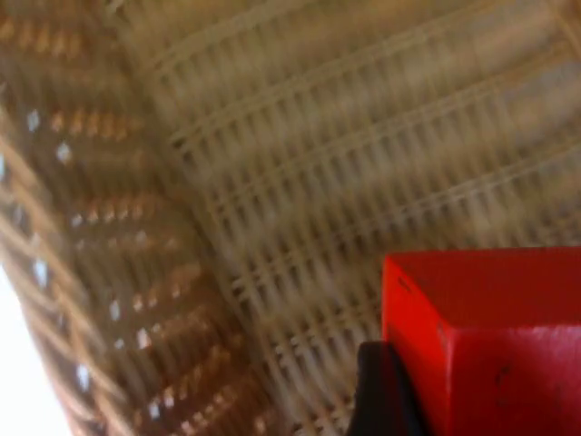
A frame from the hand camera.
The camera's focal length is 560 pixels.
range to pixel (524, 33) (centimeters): 17
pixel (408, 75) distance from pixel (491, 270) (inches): 3
